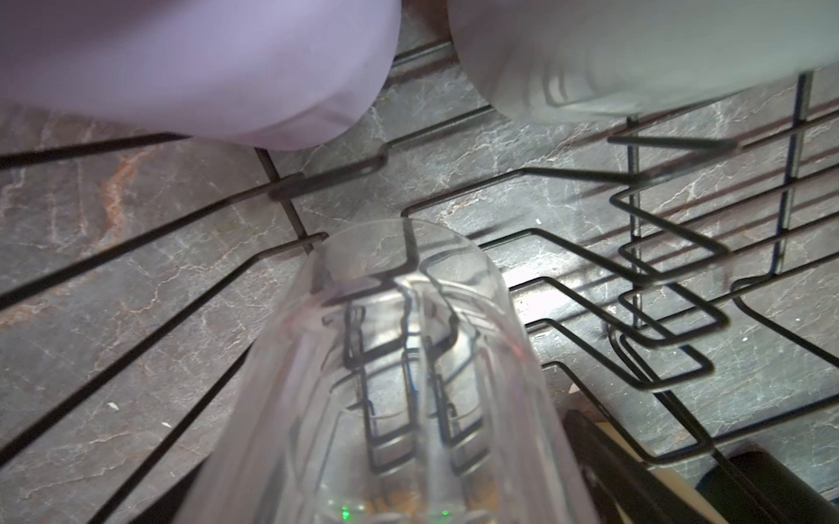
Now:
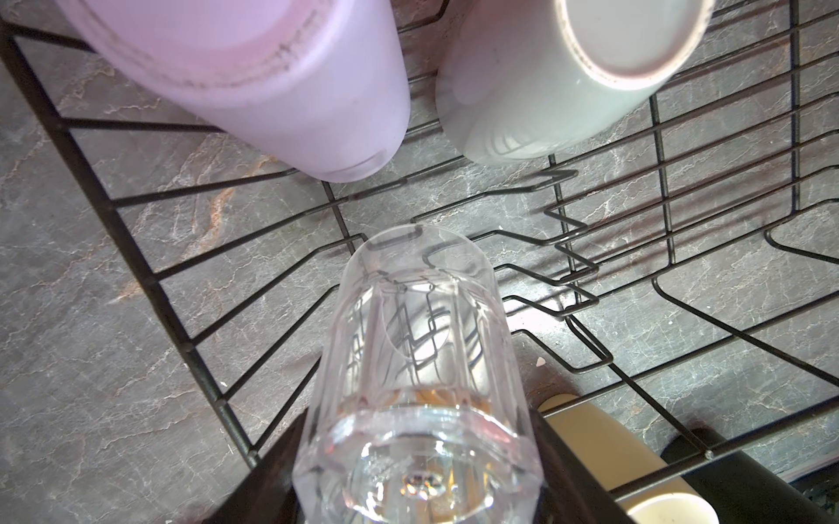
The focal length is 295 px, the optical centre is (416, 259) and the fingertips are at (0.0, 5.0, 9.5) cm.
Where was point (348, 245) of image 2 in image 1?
[305, 249]
